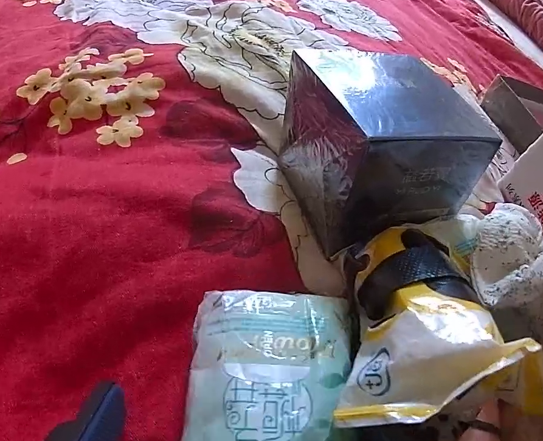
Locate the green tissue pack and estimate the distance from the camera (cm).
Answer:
(272, 410), 9.2 cm

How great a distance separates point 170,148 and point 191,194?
37 mm

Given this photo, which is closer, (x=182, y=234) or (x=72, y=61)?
(x=182, y=234)

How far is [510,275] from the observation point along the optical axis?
0.452 feet

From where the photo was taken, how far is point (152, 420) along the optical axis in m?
0.110

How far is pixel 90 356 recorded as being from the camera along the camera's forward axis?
11.6cm

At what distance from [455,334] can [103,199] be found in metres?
0.140

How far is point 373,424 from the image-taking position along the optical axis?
8.0cm

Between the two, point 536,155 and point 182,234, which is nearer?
point 182,234

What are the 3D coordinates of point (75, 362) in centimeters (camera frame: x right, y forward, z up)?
(-7.0, 11.3, -4.9)

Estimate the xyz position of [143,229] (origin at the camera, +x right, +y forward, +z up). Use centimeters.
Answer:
(-5.1, 14.5, -0.3)

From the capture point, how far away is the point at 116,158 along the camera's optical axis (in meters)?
0.169

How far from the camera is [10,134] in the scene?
0.168 metres

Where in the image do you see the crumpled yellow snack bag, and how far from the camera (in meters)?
(424, 355), 0.088 meters

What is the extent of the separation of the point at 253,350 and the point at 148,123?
13.8cm

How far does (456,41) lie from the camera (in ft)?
1.268

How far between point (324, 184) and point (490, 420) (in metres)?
0.122

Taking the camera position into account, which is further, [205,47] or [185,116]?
[205,47]

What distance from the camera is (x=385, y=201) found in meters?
0.149
